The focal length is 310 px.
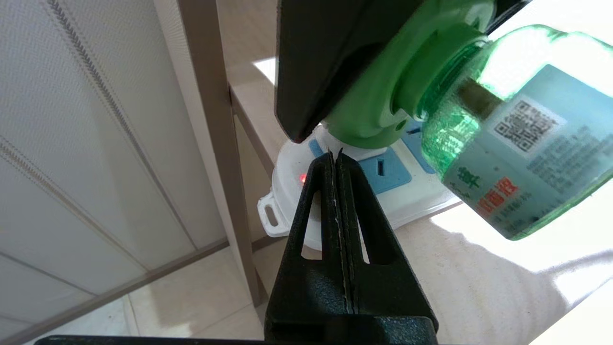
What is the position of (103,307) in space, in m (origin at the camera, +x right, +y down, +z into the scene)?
(-0.531, 0.341, 0.826)

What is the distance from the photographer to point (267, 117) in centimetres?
18.1

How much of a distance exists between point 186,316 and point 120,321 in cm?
16.9

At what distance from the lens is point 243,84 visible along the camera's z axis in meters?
0.192

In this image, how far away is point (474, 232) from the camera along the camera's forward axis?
17.7cm

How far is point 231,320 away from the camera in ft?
2.674

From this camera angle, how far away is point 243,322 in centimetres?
81.1

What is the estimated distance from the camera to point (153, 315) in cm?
80.3

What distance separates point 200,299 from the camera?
2.731ft

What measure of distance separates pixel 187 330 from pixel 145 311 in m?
0.122

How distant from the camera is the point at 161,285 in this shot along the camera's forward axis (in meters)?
0.842

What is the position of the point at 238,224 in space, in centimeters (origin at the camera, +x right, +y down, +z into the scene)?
(-8.3, 5.8, 40.7)

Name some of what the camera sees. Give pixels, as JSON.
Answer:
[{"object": "wooden post", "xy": [215, 120]}]
